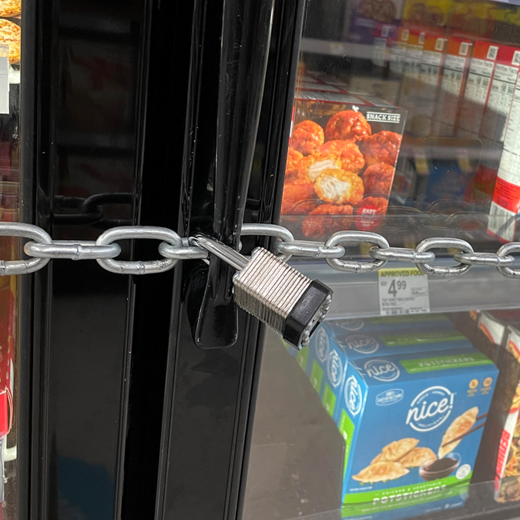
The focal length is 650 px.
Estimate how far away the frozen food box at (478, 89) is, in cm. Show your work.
Endpoints: (487, 41), (466, 137)
Physical size ≈ 17.3 cm
Size in the image = √((487 - 466)² + (137 - 41)²) = 98 px
Distance from the camera = focal length · physical size / size in the image = 650 · 17.3 / 98 = 114.7 cm
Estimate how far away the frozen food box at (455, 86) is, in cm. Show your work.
Endpoints: (461, 36), (441, 135)
Physical size ≈ 17.8 cm
Size in the image = √((461 - 441)² + (135 - 36)²) = 101 px
Distance from the camera = focal length · physical size / size in the image = 650 · 17.8 / 101 = 114.6 cm
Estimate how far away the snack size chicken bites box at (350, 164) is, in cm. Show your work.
Endpoints: (318, 91), (318, 238)
Physical size ≈ 23.2 cm
Size in the image = 238 - 91 = 147 px
Distance from the camera = focal length · physical size / size in the image = 650 · 23.2 / 147 = 102.6 cm
